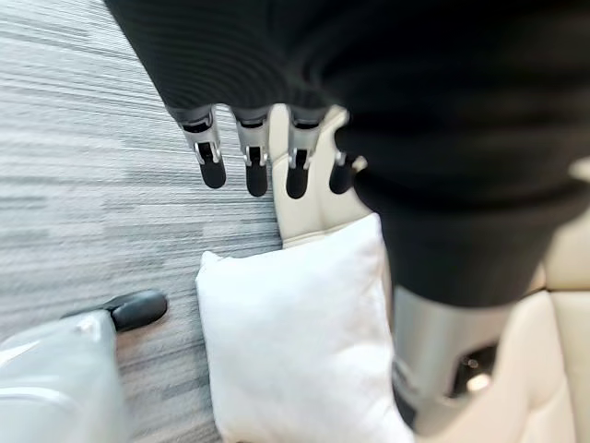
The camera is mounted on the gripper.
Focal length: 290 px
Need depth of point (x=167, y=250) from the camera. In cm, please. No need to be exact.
Approximately 60 centimetres.
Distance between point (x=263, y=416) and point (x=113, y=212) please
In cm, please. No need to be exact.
Approximately 47 centimetres.
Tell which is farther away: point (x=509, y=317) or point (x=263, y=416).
Point (x=263, y=416).
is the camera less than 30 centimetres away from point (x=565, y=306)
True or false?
False.
